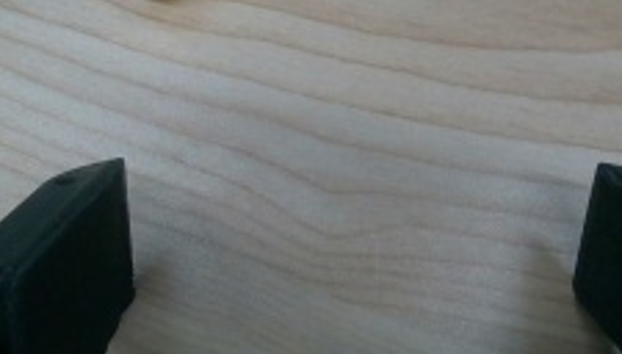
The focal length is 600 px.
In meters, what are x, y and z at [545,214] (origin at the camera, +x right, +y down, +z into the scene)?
(0.042, 0.007, 0.109)

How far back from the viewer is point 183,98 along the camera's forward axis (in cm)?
12.0

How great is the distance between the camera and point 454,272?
104 mm

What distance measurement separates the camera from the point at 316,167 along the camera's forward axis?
113 millimetres

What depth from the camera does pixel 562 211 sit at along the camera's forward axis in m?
0.11

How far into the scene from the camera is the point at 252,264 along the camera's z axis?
0.341 feet

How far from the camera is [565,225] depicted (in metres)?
0.11

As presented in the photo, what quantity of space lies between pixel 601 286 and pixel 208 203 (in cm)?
6.5

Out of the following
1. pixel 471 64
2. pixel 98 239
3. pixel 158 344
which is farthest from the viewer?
pixel 471 64

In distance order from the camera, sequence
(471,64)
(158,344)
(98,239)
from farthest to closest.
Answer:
(471,64), (158,344), (98,239)

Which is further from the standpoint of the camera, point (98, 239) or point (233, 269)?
point (233, 269)

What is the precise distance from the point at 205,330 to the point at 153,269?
14mm

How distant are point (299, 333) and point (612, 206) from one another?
5.1 centimetres

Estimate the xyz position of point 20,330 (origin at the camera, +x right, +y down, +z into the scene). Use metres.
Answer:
(-0.029, 0.015, 0.060)

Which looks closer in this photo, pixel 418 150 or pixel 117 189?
pixel 117 189

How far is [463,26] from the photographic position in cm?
13.0

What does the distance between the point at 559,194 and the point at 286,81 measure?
0.186ft

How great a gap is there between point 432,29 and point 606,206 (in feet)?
0.20

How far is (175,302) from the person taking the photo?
10.1 centimetres

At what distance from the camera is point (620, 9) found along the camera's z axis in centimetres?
13.2

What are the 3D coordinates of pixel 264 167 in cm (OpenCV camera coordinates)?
(-0.9, -0.2, 11.3)

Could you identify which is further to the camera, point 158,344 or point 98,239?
point 158,344
